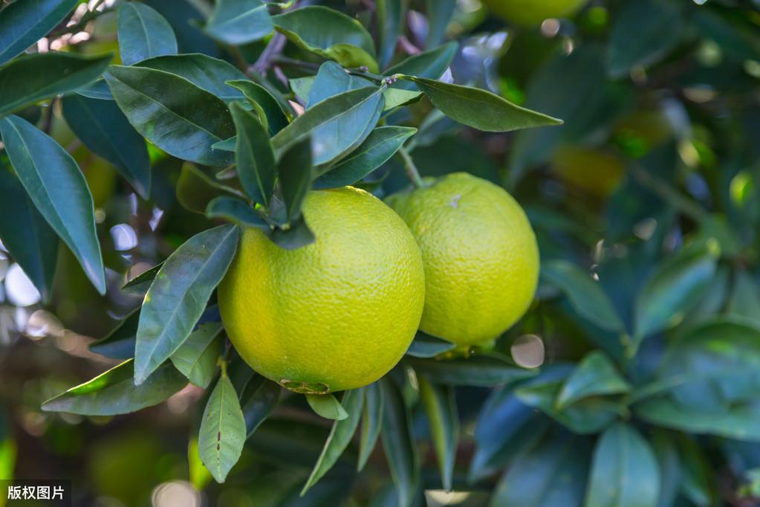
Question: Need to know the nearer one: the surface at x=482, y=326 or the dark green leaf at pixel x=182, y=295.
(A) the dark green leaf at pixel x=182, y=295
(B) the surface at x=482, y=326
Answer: (A)

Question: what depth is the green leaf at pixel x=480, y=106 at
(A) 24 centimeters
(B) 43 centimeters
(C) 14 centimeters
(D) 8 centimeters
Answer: (B)

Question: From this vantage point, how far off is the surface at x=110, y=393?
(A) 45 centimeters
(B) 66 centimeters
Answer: (A)

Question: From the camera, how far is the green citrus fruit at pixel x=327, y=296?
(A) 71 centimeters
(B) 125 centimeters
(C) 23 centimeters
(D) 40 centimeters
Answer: (D)

